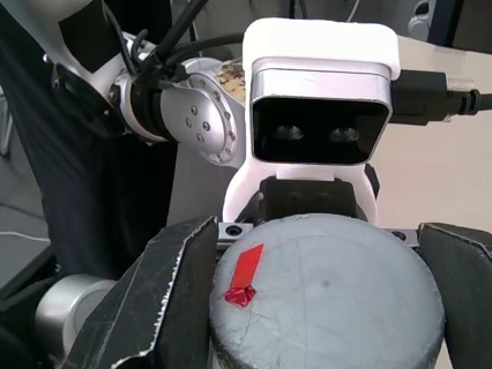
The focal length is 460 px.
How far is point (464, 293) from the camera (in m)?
0.08
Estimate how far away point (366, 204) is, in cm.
18.0
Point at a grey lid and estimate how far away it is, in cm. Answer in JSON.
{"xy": [333, 345], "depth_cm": 7.7}
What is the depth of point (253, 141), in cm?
15.0
